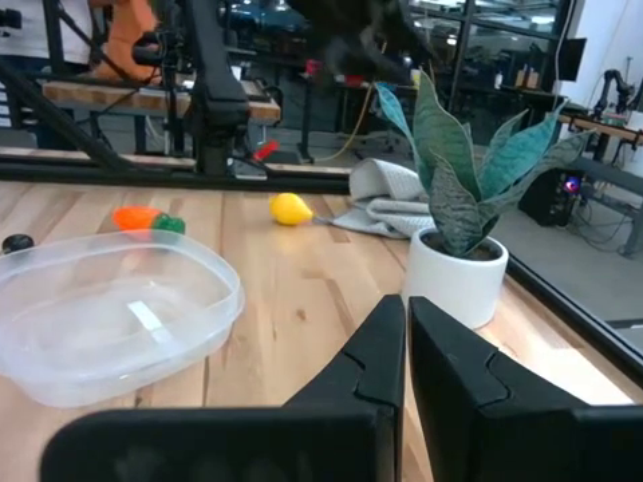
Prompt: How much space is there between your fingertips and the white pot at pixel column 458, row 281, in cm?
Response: 31.3 cm

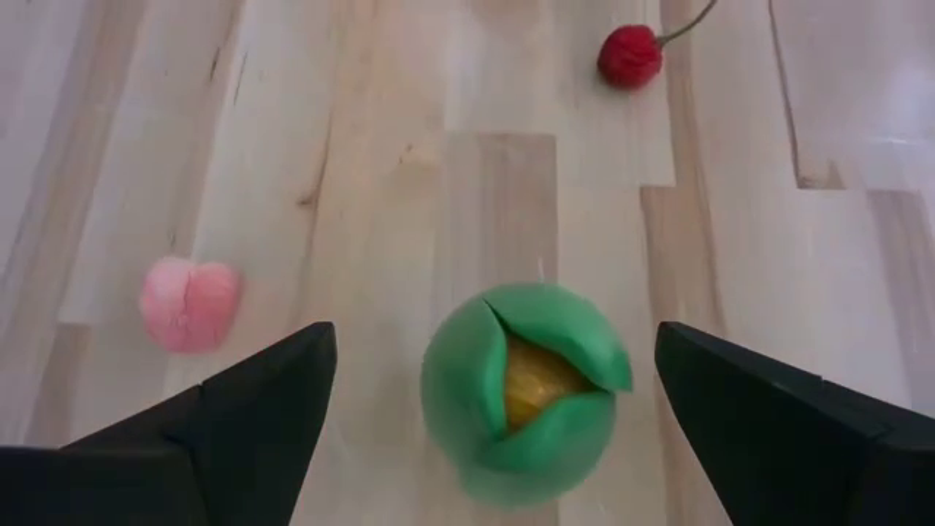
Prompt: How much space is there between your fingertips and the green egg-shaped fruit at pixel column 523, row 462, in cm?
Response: 3.6 cm

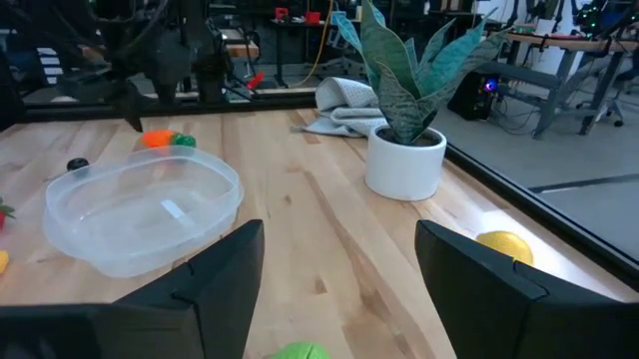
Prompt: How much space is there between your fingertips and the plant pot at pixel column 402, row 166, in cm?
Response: 30.3 cm

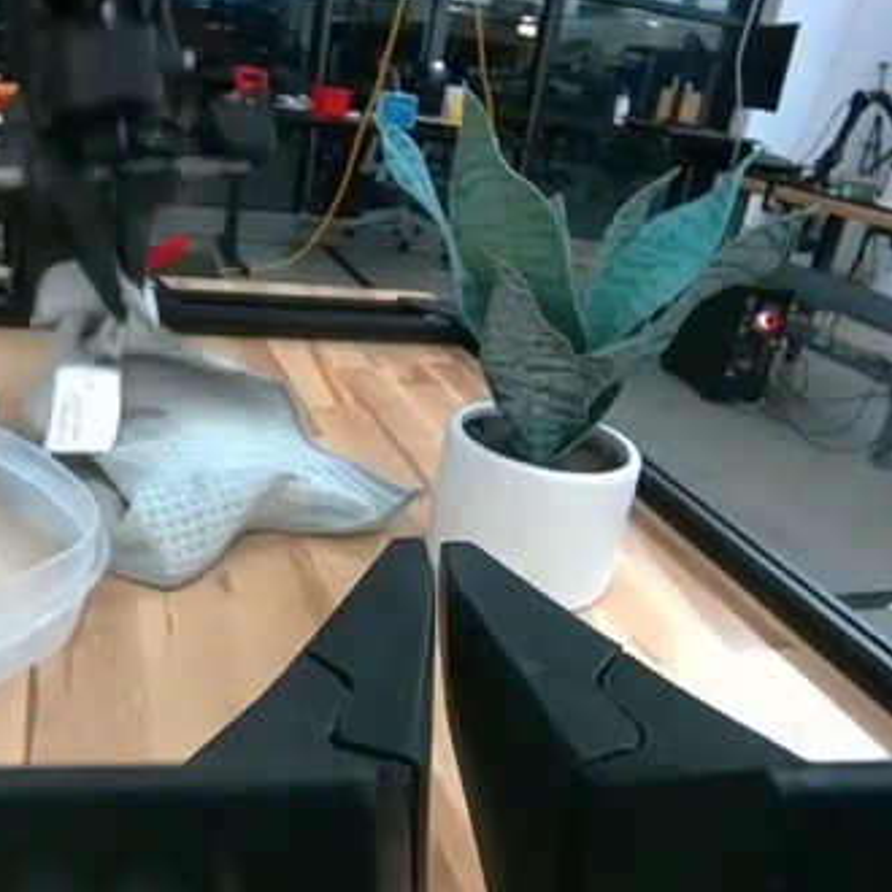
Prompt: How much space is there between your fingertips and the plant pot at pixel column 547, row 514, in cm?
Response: 31.5 cm

